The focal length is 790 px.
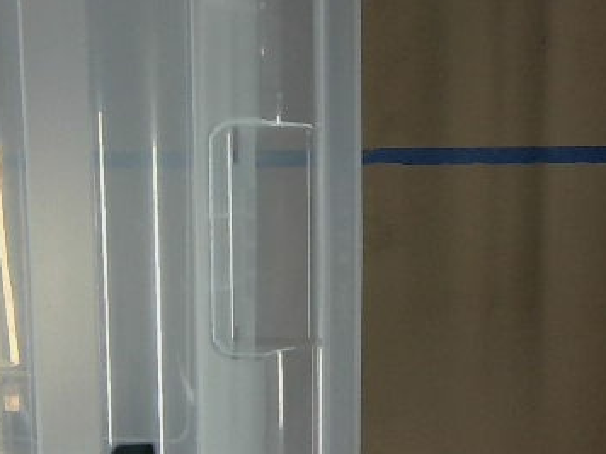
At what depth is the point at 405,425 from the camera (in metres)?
0.491

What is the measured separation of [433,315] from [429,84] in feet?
0.454

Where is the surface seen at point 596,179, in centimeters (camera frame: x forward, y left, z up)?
(45.9, -17.3, 2.8)

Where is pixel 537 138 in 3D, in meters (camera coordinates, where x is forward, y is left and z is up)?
(0.456, -0.137, 0.052)

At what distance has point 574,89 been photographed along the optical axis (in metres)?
0.450

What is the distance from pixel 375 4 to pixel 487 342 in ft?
0.697

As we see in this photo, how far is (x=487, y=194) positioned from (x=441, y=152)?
0.037 meters

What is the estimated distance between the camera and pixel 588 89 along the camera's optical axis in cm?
44.9

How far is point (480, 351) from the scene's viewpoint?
481mm

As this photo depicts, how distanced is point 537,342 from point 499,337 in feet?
0.075

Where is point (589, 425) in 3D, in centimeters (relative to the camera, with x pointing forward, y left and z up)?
(48.7, -17.5, -12.1)

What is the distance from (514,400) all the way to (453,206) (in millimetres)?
126

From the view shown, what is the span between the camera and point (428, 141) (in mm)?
458

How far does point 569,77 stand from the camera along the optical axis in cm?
44.9

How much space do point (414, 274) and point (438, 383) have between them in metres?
0.069

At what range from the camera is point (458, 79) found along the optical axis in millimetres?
451

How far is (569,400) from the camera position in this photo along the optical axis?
48.4cm

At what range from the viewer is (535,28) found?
0.444 m
